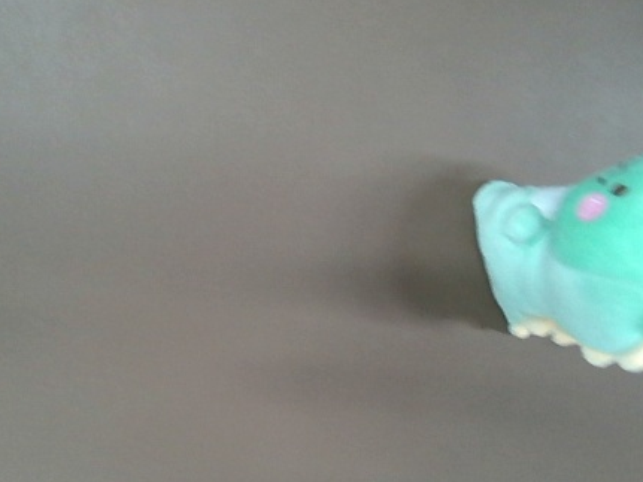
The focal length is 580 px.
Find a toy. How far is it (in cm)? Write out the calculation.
Position in the image: (618, 263)
Endpoints: (599, 172), (635, 370)
Size in the image = sqrt((635 - 599)^2 + (370 - 172)^2) = 201 px
Real size ≈ 12.3 cm
Depth = focal length * real size / size in the image = 580 * 12.3 / 201 = 35.5 cm
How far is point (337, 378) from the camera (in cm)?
52.3
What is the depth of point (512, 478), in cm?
56.0
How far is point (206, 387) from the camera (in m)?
0.520
